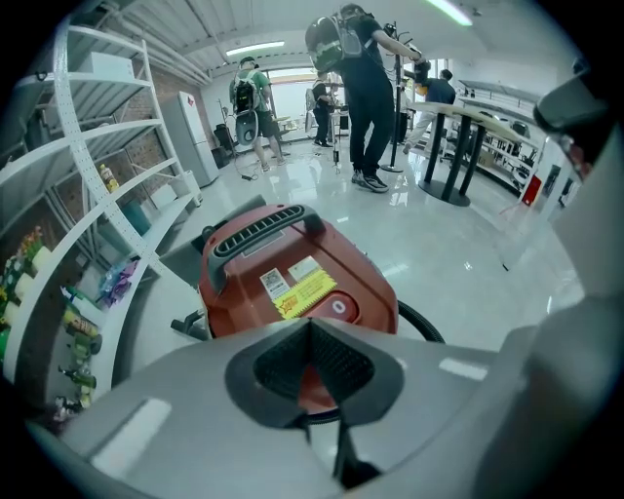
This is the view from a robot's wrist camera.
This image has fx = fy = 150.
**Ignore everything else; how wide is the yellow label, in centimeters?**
~2.6 centimeters

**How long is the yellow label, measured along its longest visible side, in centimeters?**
~5.9 centimeters

